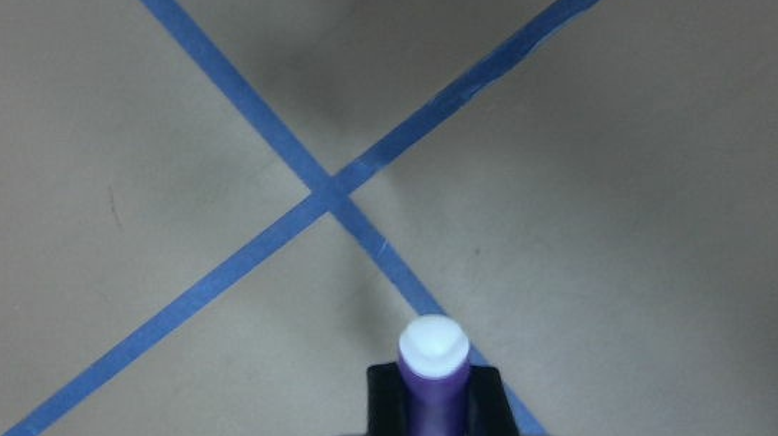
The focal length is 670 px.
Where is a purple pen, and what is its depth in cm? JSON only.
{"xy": [432, 342], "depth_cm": 14.8}
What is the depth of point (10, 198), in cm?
26.4
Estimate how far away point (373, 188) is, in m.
0.27
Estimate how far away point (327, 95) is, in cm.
25.7
